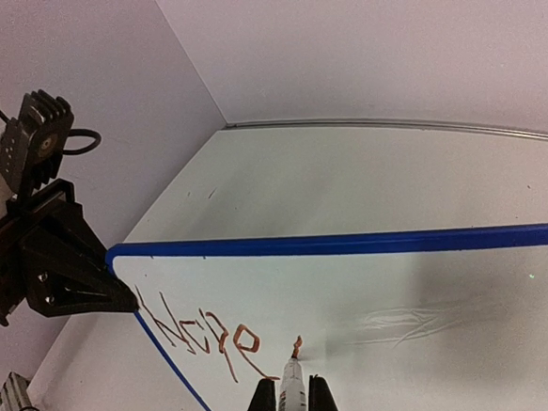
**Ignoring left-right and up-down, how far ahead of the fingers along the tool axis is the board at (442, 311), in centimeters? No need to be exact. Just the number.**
2

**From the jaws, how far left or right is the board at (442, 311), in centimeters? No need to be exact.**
right by 5

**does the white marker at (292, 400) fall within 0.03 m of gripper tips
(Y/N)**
Y.

